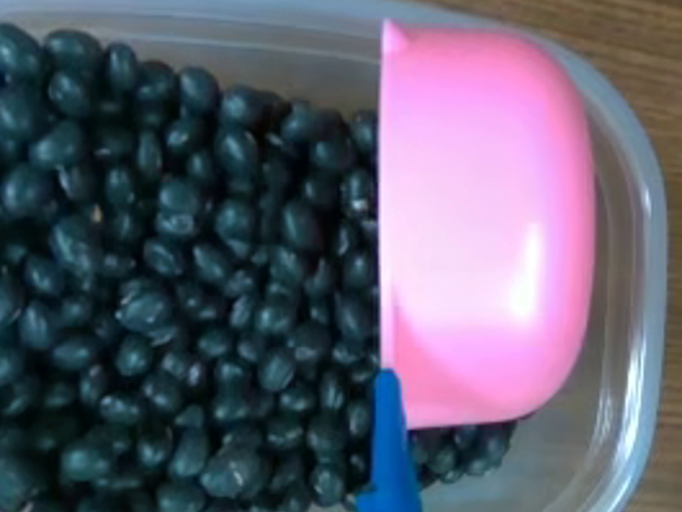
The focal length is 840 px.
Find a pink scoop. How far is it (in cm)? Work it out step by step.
Pixel: (482, 142)
Endpoints: (486, 32), (486, 420)
Size in the image = 420 - 32 = 388 px
Physical size: about 6.7 cm
Depth = focal length * physical size / size in the image = 840 * 6.7 / 388 = 14.5 cm
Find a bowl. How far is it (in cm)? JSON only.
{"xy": [276, 32], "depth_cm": 16.1}
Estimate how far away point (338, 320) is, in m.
0.189
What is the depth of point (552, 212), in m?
0.136
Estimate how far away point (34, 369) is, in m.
0.162
